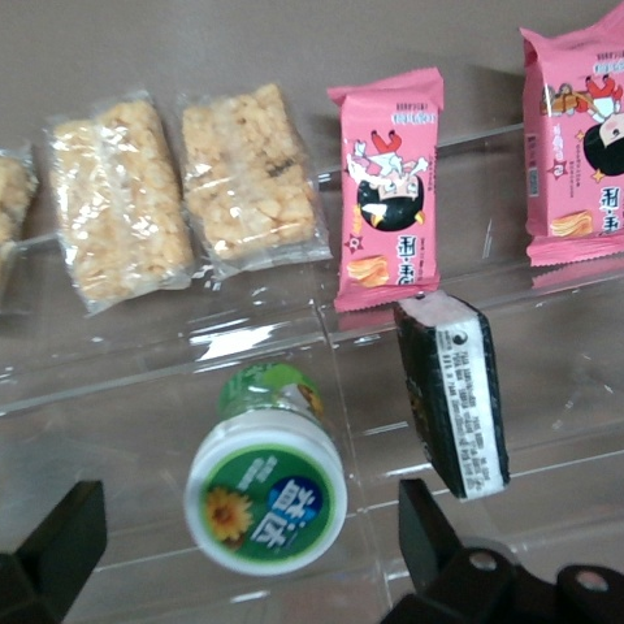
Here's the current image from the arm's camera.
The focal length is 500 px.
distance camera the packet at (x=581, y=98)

24.5 cm.

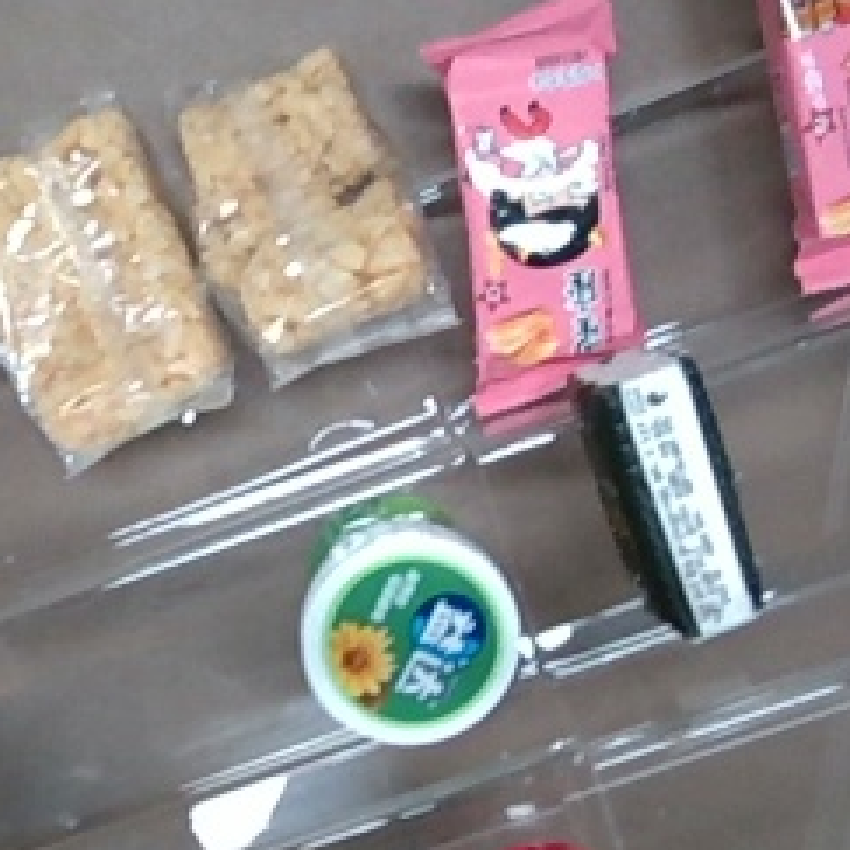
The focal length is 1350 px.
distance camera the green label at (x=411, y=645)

33.9 cm.

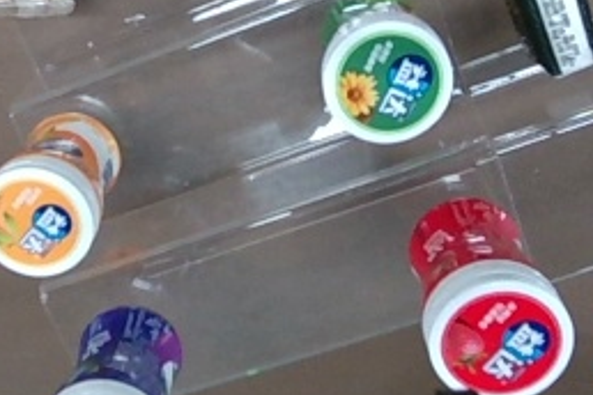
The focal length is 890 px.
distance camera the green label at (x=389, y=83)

37.4 cm.

